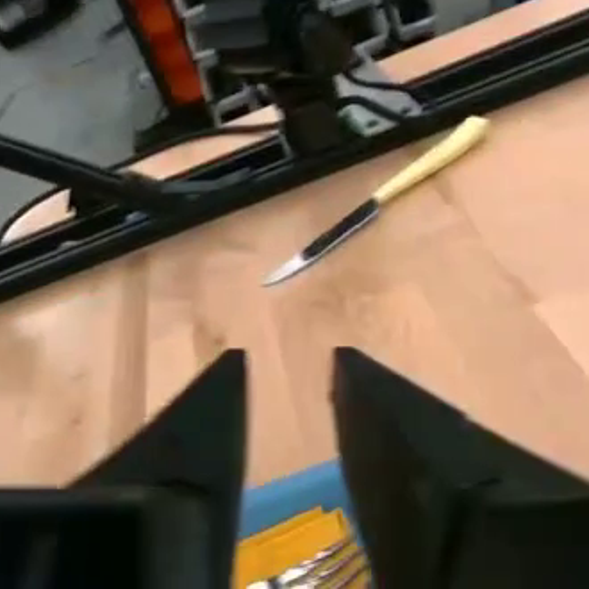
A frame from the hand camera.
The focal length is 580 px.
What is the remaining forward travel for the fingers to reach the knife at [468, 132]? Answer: That'd be 35.5 cm.
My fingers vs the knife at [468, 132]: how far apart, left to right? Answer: Just about 17.0 cm to the right.
